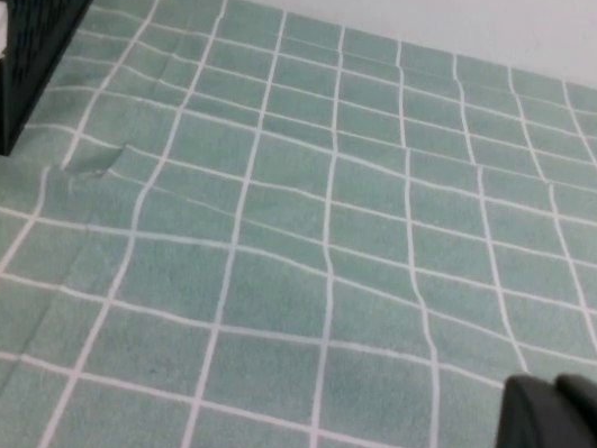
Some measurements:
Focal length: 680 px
Query: What's the camera depth reading for the spot at (388, 381)? Round it.
Result: Approximately 29 centimeters.
Query: Is the spot at (267, 153) located more distant from the camera compared to the spot at (338, 329)?
Result: Yes.
Query: Which is at a greater distance from the camera, the spot at (515, 38) or the spot at (5, 107)?
Result: The spot at (515, 38) is farther.
Query: Need depth of the spot at (195, 3) from the camera. Round it.
Result: About 53 centimeters from the camera.
